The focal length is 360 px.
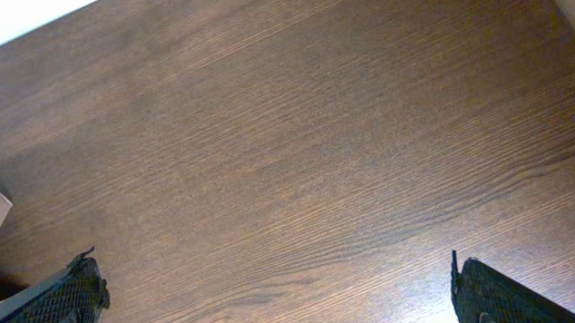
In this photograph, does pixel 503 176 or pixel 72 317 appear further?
pixel 503 176

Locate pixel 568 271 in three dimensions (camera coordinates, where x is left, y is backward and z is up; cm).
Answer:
(-28.2, -37.0, -11.0)

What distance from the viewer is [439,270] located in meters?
0.379

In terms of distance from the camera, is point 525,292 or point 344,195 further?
point 344,195

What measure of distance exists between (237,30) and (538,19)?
1.134 feet

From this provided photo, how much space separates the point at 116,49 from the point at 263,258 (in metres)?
0.311

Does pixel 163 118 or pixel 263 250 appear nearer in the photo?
pixel 263 250

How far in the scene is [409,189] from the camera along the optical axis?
391 mm

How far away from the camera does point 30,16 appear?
43.2 centimetres

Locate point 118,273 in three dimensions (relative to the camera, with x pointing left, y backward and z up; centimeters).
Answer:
(18.9, -40.4, -12.5)

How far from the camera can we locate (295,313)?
1.261ft

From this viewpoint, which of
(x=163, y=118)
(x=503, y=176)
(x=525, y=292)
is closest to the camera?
(x=525, y=292)

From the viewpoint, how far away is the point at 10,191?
427mm

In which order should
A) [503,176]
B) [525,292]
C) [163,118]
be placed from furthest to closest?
1. [163,118]
2. [503,176]
3. [525,292]

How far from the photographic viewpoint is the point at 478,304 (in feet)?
0.285

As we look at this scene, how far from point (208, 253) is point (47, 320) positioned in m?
0.335

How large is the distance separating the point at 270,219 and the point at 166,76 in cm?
21.2

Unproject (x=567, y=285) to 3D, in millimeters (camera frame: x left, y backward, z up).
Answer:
(-279, -368, -124)

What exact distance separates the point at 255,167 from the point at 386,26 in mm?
224

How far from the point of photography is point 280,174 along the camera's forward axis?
404 millimetres

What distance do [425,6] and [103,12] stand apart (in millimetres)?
399

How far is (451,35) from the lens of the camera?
0.409m

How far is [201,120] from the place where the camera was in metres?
0.419
